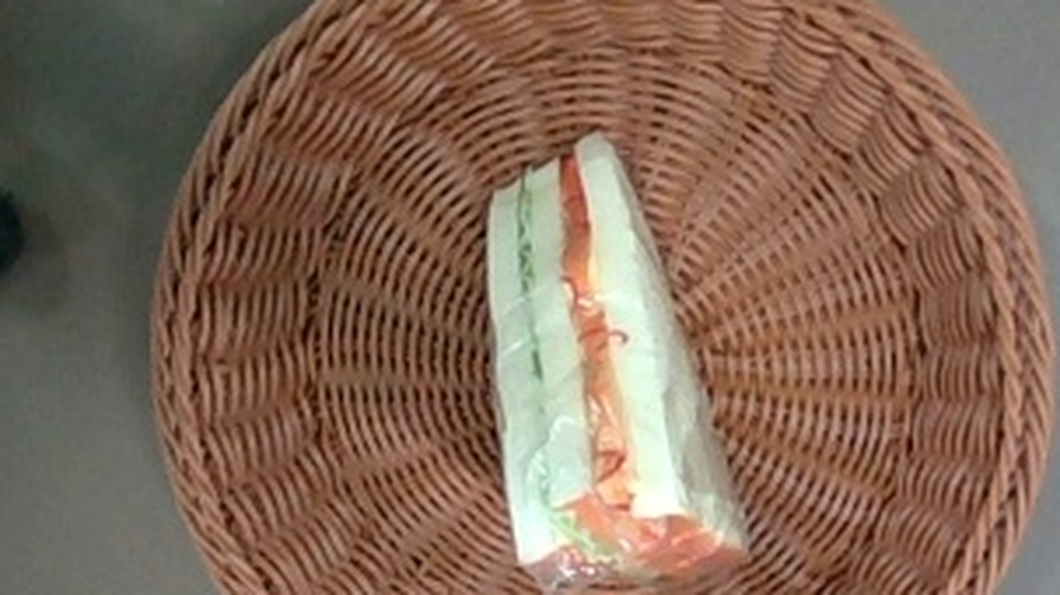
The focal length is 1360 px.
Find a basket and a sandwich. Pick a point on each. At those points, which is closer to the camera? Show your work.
Basket: at (911, 561), depth ~ 46.7 cm
Sandwich: at (599, 376), depth ~ 39.2 cm
Depths: 39.2 < 46.7
Answer: sandwich
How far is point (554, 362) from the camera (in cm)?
40.3
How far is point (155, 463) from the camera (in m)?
0.51
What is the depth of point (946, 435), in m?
0.46
